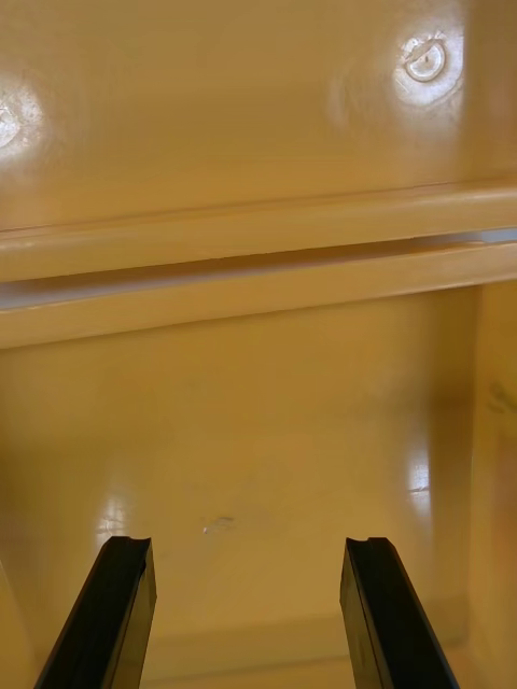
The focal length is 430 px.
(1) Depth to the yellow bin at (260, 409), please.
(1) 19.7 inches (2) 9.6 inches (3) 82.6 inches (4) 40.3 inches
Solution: 2
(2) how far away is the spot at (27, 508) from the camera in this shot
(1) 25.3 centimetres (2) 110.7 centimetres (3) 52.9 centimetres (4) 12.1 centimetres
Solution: 1
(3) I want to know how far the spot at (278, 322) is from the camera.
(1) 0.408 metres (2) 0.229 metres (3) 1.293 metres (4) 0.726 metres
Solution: 2
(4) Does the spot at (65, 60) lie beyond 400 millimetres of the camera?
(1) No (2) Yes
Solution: 1
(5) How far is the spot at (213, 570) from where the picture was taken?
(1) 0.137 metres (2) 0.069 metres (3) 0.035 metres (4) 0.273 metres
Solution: 4
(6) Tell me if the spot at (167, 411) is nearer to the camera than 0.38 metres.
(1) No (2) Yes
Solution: 2
